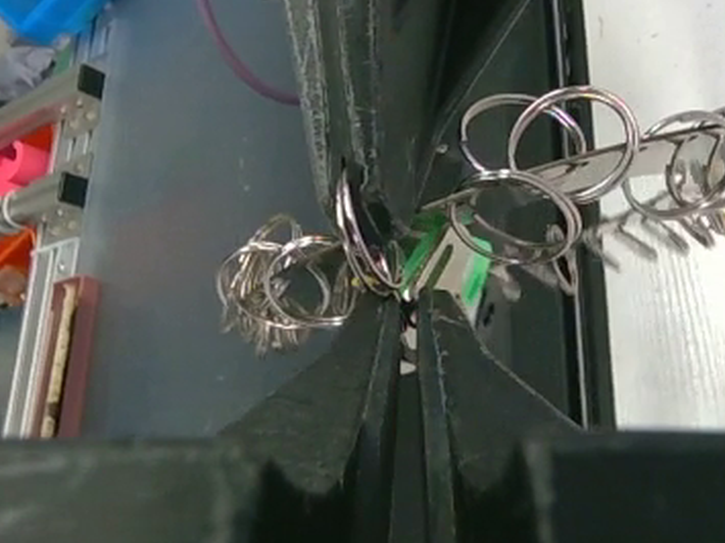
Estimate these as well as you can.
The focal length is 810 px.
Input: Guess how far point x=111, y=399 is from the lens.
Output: 69.7 cm
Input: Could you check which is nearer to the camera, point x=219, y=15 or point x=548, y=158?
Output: point x=548, y=158
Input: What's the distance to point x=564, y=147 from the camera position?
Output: 46.6 cm
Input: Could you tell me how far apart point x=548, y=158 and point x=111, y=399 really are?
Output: 42.8 cm
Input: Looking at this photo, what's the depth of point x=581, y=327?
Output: 43.2 cm
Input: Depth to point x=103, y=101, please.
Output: 84.0 cm
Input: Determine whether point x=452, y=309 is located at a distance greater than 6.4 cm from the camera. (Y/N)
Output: Y
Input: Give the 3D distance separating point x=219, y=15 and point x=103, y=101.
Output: 18.0 cm
